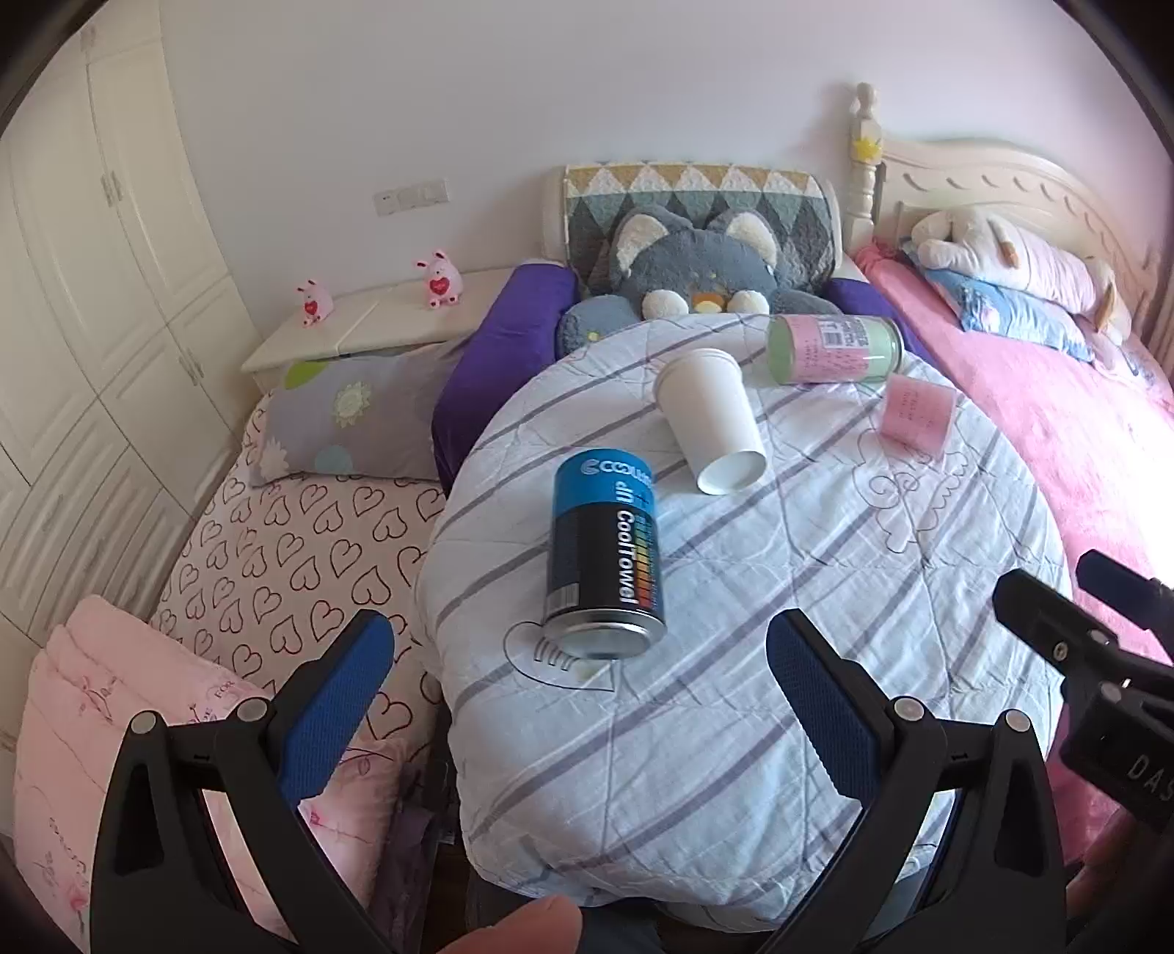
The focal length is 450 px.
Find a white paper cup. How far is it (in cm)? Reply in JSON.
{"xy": [698, 389], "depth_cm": 31.3}
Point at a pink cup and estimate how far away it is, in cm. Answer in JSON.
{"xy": [919, 409], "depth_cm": 29.6}
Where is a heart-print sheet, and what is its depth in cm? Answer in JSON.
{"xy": [275, 568], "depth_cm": 85.8}
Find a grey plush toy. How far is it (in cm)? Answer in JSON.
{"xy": [670, 266], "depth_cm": 87.2}
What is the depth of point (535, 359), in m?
0.776
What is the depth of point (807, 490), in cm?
31.3
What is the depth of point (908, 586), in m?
0.245
